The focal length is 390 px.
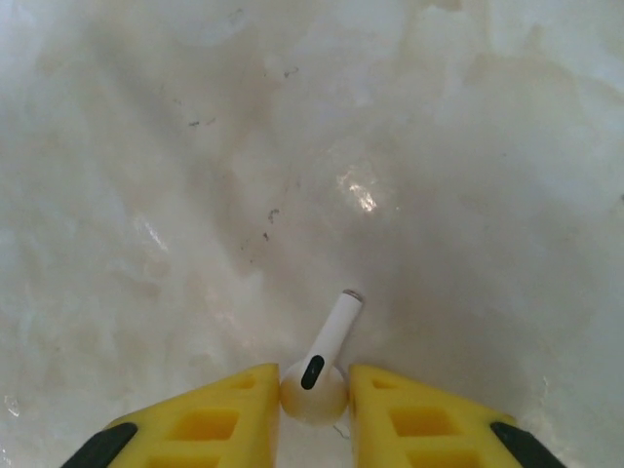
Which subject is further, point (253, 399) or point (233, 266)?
point (233, 266)

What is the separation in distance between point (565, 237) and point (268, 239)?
0.228 feet

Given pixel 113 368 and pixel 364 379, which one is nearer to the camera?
pixel 364 379

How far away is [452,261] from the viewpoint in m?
0.09

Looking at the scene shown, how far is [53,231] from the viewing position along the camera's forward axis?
11.8 cm

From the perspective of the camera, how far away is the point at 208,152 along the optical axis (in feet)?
0.34

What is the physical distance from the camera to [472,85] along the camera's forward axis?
0.09m

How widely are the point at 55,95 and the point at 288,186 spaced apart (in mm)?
82

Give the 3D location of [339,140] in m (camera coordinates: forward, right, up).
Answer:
(0.096, 0.007, 0.024)

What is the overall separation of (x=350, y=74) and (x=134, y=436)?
8.9 cm

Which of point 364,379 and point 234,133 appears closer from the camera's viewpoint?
point 364,379

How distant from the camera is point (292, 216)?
99mm

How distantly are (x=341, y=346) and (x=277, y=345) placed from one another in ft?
0.06

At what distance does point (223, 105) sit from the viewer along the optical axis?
0.10 meters

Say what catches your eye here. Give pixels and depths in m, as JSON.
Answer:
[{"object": "white earbud", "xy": [331, 331], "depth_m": 0.094}, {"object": "desk", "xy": [195, 146], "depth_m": 0.106}]

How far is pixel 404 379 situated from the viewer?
80 millimetres

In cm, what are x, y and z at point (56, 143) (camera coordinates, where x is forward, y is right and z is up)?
(11.8, -7.9, 2.9)

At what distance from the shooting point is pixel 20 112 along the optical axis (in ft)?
0.40
